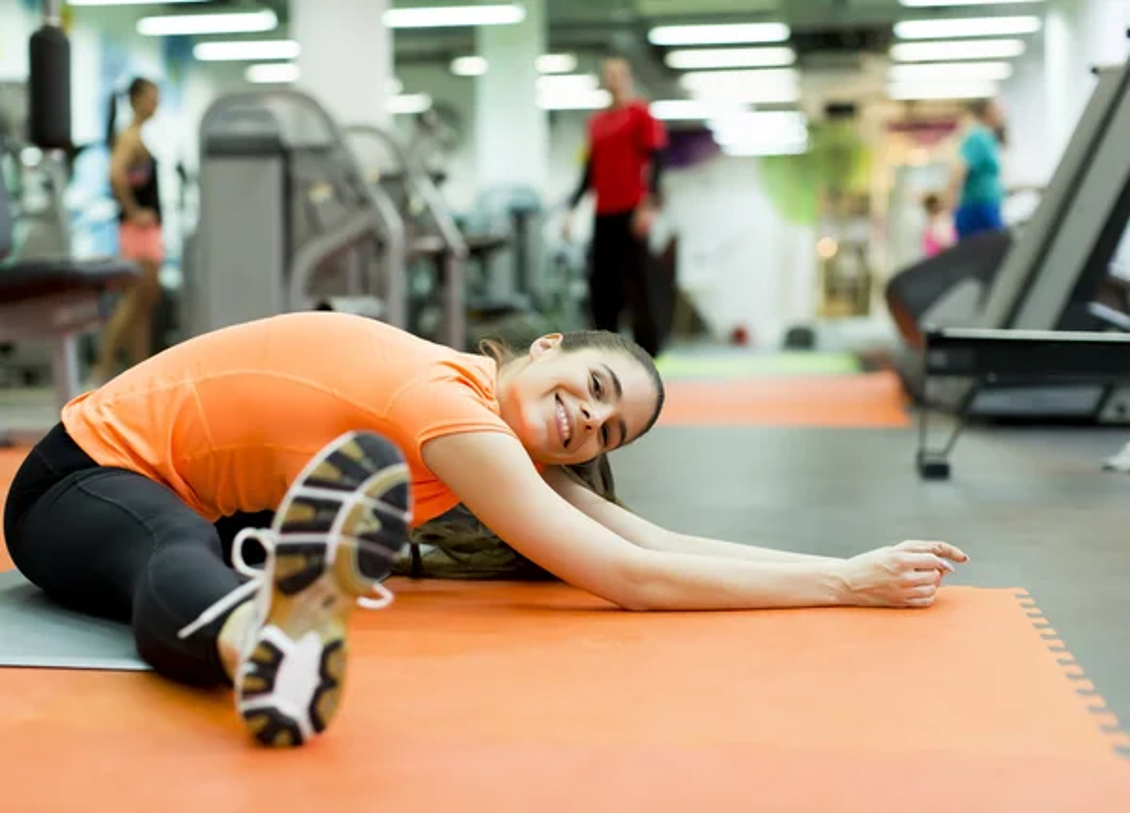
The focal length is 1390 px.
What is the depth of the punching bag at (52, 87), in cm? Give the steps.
Opposite edges: (50, 25), (49, 148)
Physical span ~ 34.6 cm
Apparent span = sqrt((50 - 49)**2 + (148 - 25)**2) = 123 px
Depth = focal length * physical span / apparent span = 1390 * 34.6 / 123 = 391.0 cm
